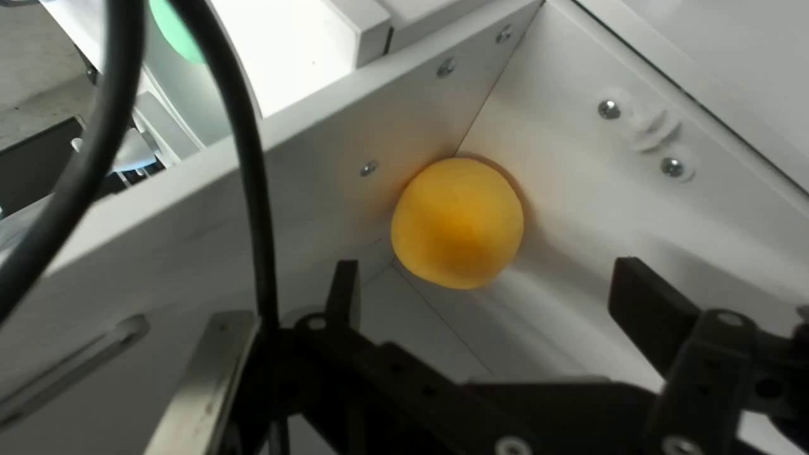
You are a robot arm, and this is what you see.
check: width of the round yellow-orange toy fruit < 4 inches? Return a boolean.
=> True
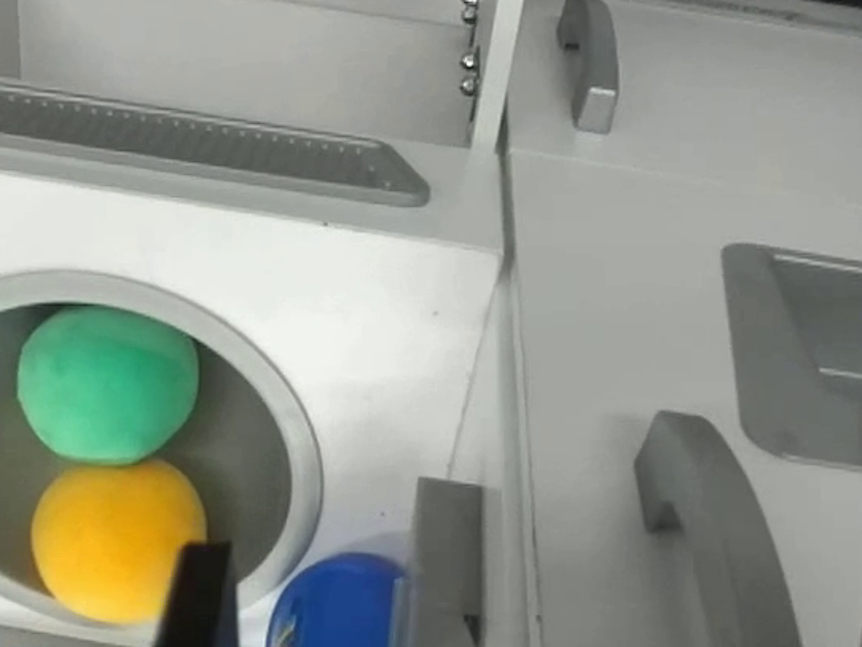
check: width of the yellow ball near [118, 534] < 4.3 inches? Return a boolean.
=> True
